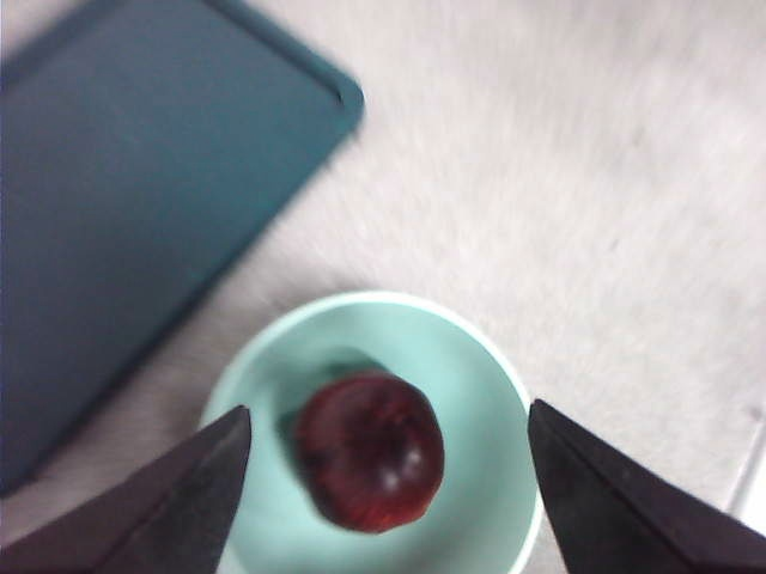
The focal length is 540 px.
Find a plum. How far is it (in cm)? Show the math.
Position in the image: (369, 452)
Edges: (344, 378), (397, 526)
Size in the image = sqrt((397 - 344)^2 + (526 - 378)^2) = 157 px
True size: about 5.5 cm
Depth = focal length * true size / size in the image = 540 * 5.5 / 157 = 18.9 cm
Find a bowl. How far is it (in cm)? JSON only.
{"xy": [485, 396], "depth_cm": 22.4}
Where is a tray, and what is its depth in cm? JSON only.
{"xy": [131, 193], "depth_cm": 26.7}
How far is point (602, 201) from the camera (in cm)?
30.4
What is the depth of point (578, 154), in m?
0.312
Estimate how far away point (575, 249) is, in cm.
29.2
